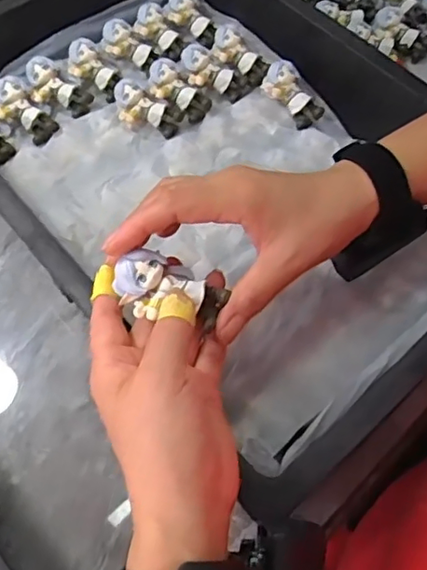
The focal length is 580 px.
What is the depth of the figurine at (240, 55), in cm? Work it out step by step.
Edges: (215, 32), (262, 80)
Physical size ~ 6.3 cm
Size in pixels = sqrt((262 - 215)**2 + (80 - 32)**2) = 67 px
Distance from the camera = focal length * physical size / size in pixels = 580 * 6.3 / 67 = 54.5 cm
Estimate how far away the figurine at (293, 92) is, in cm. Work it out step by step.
Edges: (268, 68), (318, 121)
Physical size ~ 6.7 cm
Size in pixels = sqrt((318 - 268)**2 + (121 - 68)**2) = 73 px
Distance from the camera = focal length * physical size / size in pixels = 580 * 6.7 / 73 = 53.2 cm
